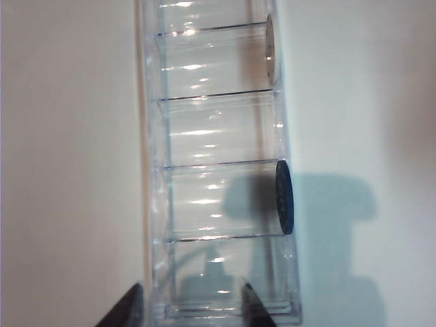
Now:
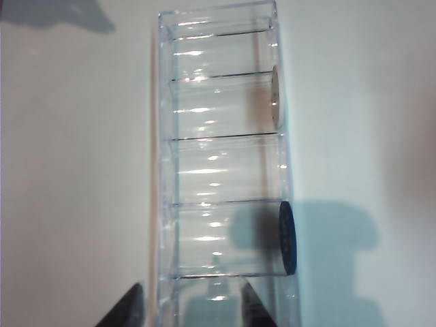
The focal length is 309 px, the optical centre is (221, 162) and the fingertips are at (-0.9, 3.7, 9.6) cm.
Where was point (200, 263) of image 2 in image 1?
[195, 226]
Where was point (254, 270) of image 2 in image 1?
[250, 231]
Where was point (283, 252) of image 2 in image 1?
[279, 212]
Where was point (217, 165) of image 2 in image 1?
[211, 125]
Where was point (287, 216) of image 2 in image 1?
[284, 175]
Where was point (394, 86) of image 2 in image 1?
[395, 37]
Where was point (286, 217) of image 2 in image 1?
[283, 176]
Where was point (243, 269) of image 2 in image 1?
[239, 231]
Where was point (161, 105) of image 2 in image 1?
[148, 63]
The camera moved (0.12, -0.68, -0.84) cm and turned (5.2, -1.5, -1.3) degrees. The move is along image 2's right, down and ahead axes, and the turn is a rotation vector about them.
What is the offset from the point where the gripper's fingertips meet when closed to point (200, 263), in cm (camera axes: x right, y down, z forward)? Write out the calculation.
Match in image 1: (195, 226)
Lens distortion: small
Corrected for the turn = (195, 226) rotated by (-5.2, 1.5, 1.3) degrees = (201, 255)
Parallax in y = 255 - 263 = -8 px, too small to triangulate
Estimated depth ~ 18.9 cm
Right of the camera = (x - centre x) * depth / focal length = (200 - 221) * 18.9 / 309 = -1.3 cm
Down from the camera = (y - centre y) * depth / focal length = (263 - 162) * 18.9 / 309 = 6.2 cm
From the fingertips = (right, down, depth) - fingertips = (-1.3, 6.2, 18.9) - (-0.9, 3.7, 9.6) = (-0.4, 2.5, 9.3) cm
Between the fingers? no
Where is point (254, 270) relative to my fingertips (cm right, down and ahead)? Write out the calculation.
Match in image 1: (250, 231)
Lens distortion: small
Corrected for the turn = (250, 231) rotated by (-5.2, 1.5, 1.3) degrees = (257, 262)
Parallax in y = 262 - 270 = -8 px, too small to triangulate
Estimated depth ~ 18.5 cm
Right of the camera = (x - centre x) * depth / focal length = (254 - 221) * 18.5 / 309 = 2.0 cm
Down from the camera = (y - centre y) * depth / focal length = (270 - 162) * 18.5 / 309 = 6.5 cm
From the fingertips = (right, down, depth) - fingertips = (2.0, 6.5, 18.5) - (-0.9, 3.7, 9.6) = (2.9, 2.8, 8.9) cm
Between the fingers? no
